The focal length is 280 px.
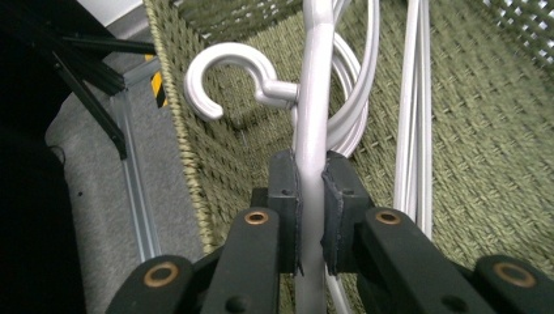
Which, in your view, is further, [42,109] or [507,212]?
[42,109]

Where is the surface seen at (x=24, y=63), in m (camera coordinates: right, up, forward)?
(-0.874, 0.322, 0.971)

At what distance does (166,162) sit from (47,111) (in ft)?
1.85

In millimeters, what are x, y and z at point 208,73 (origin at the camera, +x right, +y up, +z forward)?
(-70, 83, 285)

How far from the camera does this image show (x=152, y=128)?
111.6cm

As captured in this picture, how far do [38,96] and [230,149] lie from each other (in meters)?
1.23

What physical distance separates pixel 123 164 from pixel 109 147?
0.394ft

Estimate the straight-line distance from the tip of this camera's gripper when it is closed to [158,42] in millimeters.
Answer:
145

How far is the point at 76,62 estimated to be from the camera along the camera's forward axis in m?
1.02

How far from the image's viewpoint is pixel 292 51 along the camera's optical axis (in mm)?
295

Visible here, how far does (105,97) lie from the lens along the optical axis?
1248mm

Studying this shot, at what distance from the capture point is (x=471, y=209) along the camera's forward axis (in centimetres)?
20.9

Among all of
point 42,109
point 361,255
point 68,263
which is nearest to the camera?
point 361,255

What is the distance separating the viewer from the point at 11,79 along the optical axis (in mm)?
977

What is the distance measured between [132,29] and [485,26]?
1.44 meters

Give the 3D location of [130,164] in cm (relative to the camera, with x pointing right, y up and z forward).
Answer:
(-57.1, -2.9, 109.3)

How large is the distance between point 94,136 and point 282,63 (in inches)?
46.85

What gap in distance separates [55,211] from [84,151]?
0.27 metres

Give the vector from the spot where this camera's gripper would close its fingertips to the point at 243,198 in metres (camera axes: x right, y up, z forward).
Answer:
(-0.034, -0.022, 0.092)

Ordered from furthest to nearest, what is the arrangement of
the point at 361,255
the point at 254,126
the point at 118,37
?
the point at 118,37 > the point at 254,126 > the point at 361,255

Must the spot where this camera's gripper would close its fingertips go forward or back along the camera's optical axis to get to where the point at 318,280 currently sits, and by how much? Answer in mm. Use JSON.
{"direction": "back", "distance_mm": 21}

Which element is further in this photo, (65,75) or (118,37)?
(118,37)

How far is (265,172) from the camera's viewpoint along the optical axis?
263mm

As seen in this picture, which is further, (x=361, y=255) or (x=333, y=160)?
(x=333, y=160)

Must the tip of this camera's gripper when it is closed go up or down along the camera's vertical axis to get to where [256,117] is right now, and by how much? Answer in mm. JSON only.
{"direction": "up", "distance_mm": 47}

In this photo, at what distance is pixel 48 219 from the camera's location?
99.7 cm

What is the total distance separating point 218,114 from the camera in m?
0.20
